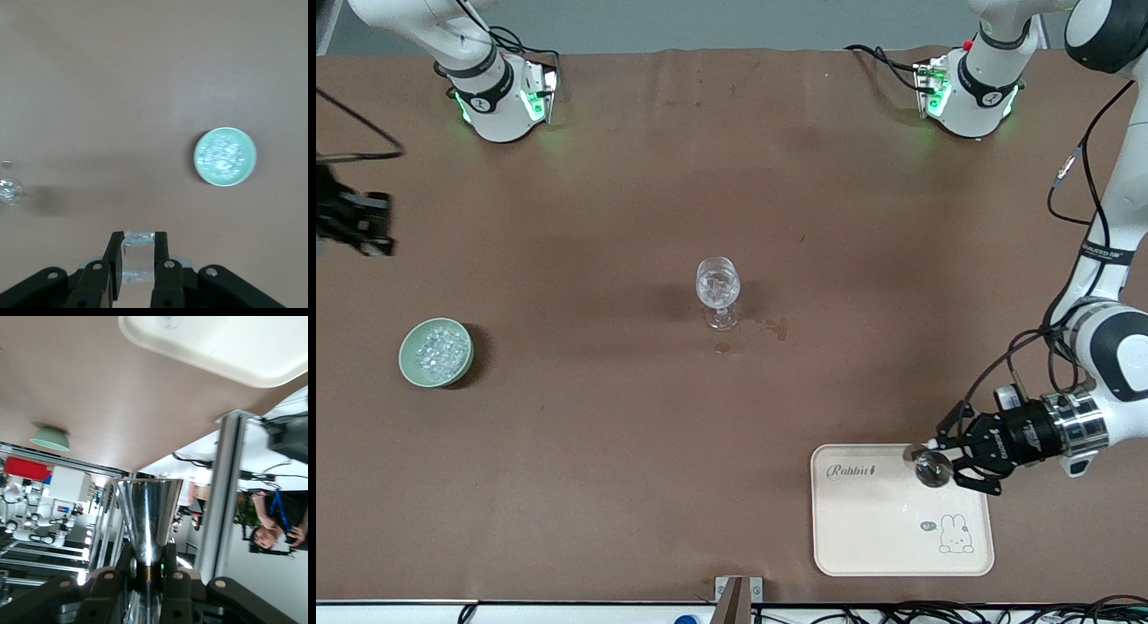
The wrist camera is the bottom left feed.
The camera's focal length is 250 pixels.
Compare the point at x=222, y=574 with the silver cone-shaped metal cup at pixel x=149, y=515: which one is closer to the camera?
The silver cone-shaped metal cup at pixel x=149, y=515.

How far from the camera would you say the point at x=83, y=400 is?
569 millimetres.

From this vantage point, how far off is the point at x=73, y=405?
611 millimetres.

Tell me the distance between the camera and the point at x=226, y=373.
337 millimetres.

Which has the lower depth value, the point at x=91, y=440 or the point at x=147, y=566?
The point at x=147, y=566.

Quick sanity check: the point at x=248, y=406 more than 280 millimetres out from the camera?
Yes.

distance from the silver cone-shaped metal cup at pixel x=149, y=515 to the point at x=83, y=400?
499 millimetres.

